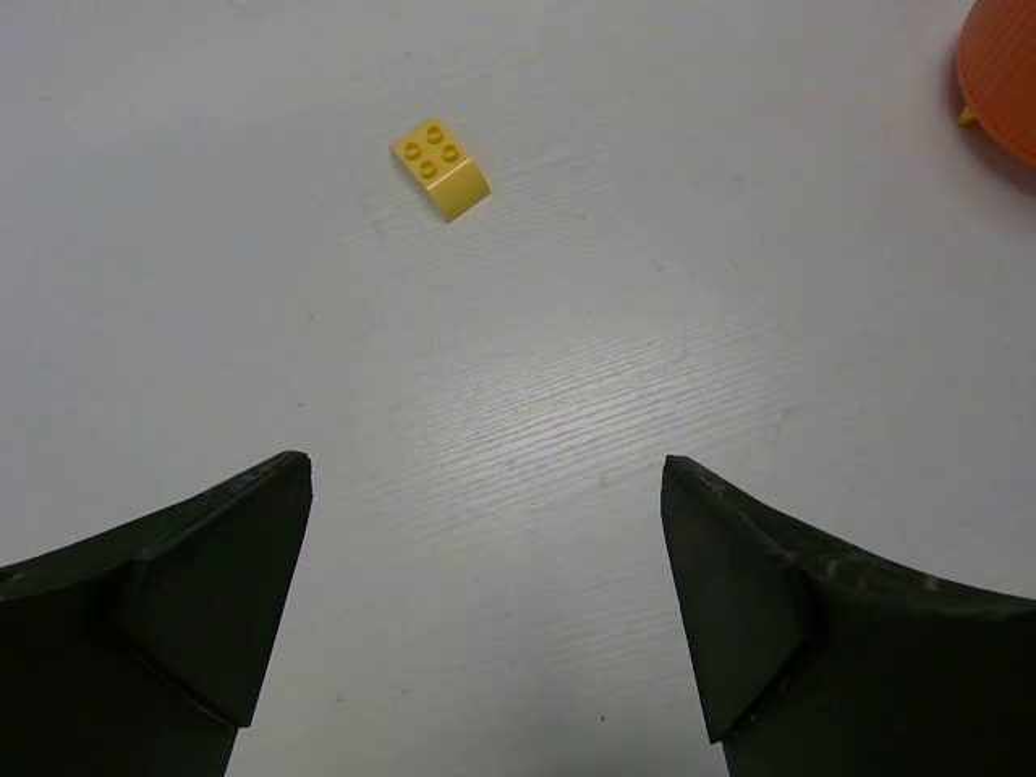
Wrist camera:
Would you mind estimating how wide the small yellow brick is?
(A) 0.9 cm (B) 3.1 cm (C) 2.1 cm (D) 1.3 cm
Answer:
(B)
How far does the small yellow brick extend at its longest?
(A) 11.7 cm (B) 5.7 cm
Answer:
(B)
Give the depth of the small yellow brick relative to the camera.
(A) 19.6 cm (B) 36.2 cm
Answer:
(B)
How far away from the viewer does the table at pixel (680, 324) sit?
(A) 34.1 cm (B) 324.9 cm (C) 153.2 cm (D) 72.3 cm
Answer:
(A)
